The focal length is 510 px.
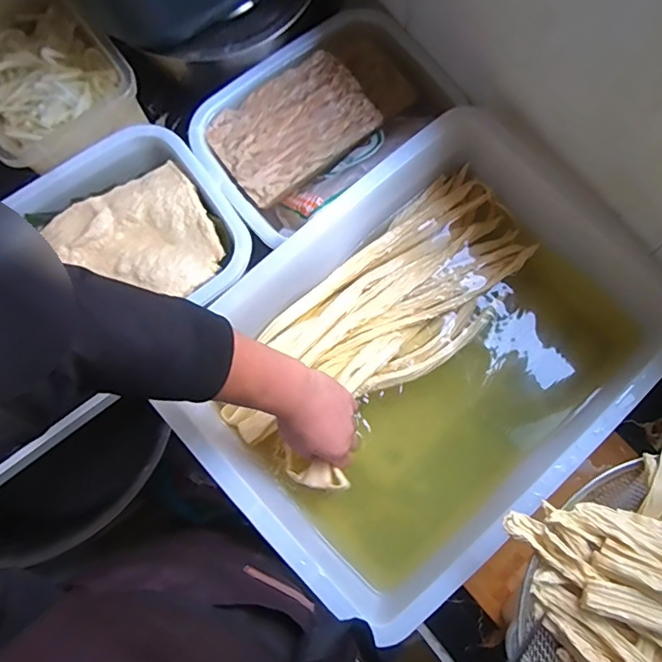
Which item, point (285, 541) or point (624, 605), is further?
point (285, 541)

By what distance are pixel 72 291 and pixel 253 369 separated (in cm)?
14.4

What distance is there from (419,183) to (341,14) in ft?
0.747

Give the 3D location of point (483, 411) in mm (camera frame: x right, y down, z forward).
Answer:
(185, 97, 583)

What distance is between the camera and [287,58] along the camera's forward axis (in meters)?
0.671

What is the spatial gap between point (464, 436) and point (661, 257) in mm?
290

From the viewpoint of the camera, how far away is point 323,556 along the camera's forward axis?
49.5cm

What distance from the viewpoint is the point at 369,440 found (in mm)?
592

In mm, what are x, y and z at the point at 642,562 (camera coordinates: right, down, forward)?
(253, 187, 364)

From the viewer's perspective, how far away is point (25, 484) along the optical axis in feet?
2.373

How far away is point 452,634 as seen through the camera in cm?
55.1

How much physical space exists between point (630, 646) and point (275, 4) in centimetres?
75.3

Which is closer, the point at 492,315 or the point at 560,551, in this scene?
the point at 560,551

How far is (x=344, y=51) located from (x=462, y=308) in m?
0.350

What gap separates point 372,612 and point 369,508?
0.150 m

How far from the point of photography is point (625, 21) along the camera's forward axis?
0.462 meters

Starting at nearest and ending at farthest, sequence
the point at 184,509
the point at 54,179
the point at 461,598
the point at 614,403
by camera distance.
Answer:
the point at 614,403 → the point at 461,598 → the point at 54,179 → the point at 184,509

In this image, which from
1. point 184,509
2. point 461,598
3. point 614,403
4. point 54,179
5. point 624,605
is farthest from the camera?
point 184,509

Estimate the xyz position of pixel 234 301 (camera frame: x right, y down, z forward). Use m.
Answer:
(-0.098, -0.029, 0.561)

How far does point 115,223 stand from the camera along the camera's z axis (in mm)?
637

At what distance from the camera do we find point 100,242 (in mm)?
631

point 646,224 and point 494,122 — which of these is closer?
point 646,224

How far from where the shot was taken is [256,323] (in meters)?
0.598
